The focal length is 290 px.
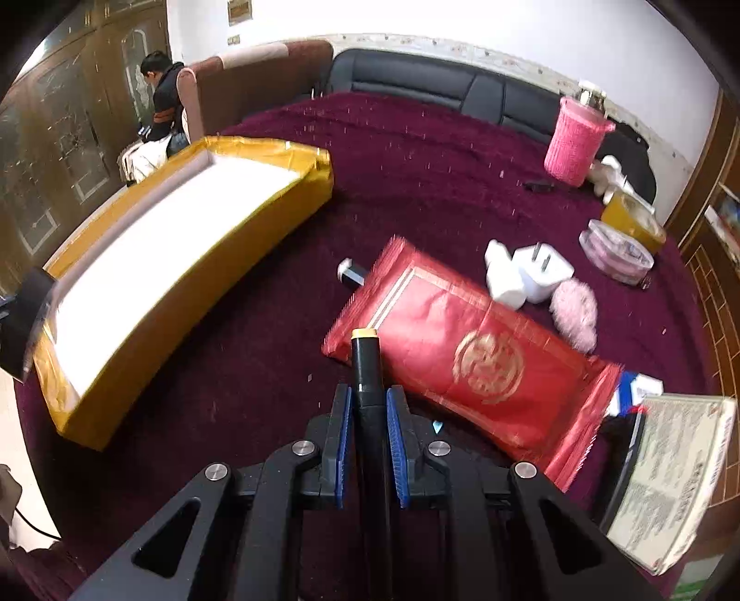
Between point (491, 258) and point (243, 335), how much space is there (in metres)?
0.19

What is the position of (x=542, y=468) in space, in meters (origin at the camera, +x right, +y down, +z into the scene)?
(0.100, 0.085, 0.122)

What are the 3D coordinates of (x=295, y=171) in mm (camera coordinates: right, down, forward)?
(-74, -157, 267)

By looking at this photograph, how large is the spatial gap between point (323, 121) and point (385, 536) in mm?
546

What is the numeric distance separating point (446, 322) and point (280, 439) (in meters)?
0.11

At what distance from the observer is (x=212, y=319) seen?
0.18 metres

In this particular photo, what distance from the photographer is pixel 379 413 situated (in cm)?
11.0

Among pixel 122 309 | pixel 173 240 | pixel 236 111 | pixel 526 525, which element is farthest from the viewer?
pixel 236 111

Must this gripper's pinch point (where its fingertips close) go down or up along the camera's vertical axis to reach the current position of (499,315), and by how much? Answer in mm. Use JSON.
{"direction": "up", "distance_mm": 39}

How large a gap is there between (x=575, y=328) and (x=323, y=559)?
218 millimetres

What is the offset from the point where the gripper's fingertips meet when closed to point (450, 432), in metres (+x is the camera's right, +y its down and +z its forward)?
(0.047, 0.027, 0.017)

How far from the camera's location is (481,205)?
270 mm

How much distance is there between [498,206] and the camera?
0.27 m

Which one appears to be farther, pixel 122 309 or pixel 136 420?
pixel 122 309

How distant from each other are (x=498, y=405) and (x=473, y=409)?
14mm

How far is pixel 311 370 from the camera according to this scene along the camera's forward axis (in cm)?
16.6

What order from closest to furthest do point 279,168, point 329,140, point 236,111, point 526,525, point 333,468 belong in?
point 526,525 < point 333,468 < point 279,168 < point 329,140 < point 236,111

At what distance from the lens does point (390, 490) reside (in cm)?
9.6

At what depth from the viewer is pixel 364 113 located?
0.44m

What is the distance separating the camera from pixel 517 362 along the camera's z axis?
5.21 inches

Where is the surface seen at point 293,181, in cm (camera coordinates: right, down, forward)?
(-5.8, -11.1, 20.6)

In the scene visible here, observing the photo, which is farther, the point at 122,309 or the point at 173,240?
the point at 173,240

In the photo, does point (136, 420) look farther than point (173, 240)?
No

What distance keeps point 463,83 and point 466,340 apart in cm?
143.8

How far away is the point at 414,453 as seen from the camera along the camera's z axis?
76mm

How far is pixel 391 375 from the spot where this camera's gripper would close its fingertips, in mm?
22

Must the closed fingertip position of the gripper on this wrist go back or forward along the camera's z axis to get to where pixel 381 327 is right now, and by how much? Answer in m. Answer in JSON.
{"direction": "forward", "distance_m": 0.024}
